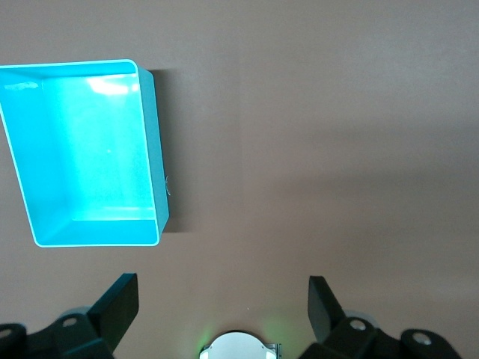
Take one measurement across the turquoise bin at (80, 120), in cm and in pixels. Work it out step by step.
Real span ≈ 25.7 cm
Edges: (14, 161), (160, 147)
Span in pixels = √((160 − 14)² + (161 − 147)²) = 147 px
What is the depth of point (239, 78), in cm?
54.2
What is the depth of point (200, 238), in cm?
63.5
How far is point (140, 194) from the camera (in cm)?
61.4
